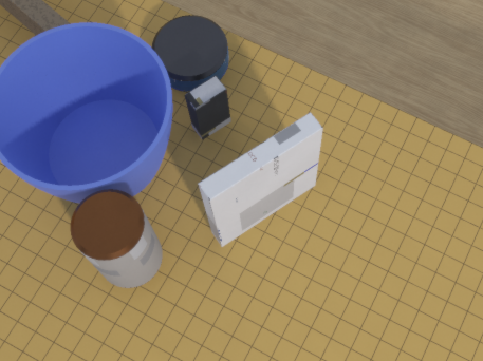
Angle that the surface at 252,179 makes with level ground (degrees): 89
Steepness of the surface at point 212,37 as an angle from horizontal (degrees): 0
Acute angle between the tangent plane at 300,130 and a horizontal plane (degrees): 0
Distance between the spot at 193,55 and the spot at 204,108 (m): 0.090
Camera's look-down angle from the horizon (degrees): 69
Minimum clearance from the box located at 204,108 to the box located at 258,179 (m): 0.095
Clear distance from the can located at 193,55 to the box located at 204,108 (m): 0.028
